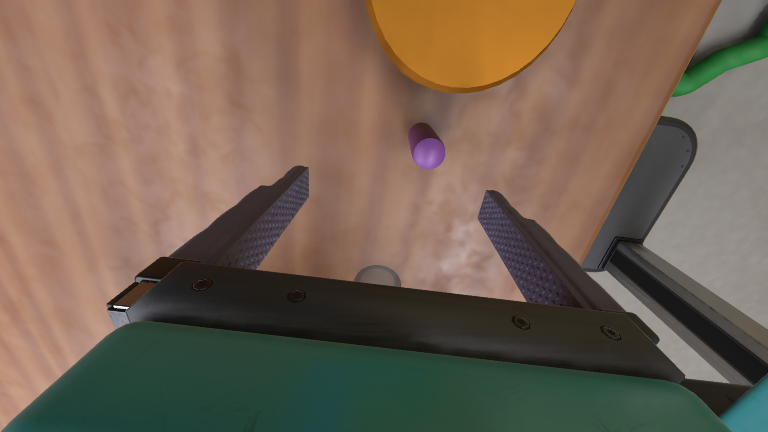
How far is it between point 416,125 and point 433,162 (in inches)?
2.77

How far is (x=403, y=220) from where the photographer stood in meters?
0.319

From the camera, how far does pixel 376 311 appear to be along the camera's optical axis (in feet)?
0.230

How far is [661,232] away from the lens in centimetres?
126.5

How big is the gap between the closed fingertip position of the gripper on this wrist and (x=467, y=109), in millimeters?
123

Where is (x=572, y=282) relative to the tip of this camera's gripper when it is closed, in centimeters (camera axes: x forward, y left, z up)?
(-9.7, -6.6, -4.3)

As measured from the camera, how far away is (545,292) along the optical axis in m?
0.120

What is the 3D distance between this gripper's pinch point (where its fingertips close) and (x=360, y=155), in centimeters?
9.8

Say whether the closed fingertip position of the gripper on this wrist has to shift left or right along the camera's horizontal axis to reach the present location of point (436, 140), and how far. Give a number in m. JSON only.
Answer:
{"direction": "right", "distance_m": 0.030}

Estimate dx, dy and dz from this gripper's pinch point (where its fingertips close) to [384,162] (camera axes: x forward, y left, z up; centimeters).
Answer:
(8.2, 0.8, 3.9)

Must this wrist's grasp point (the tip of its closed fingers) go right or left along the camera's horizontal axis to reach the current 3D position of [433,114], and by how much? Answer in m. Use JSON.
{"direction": "right", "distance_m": 0.039}

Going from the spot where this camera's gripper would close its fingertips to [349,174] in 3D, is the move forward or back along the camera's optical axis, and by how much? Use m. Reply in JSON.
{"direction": "forward", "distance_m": 0.089}

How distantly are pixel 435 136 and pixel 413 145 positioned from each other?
1.8 centimetres

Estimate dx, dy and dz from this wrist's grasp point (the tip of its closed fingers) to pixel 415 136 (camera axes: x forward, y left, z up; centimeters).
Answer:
(1.9, -1.7, 4.8)

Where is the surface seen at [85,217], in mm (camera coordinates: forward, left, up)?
(332, 355, -2)

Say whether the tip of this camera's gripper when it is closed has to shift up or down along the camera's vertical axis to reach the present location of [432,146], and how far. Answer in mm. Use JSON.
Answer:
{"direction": "up", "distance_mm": 34}

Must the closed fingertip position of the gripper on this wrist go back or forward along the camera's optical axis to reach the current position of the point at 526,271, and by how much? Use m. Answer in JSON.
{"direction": "back", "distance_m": 0.070}

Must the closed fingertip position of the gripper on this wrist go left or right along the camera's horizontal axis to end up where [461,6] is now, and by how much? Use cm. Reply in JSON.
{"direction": "right", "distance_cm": 3.9}

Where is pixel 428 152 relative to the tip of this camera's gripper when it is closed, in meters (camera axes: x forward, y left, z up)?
(-0.002, -0.024, 0.030)
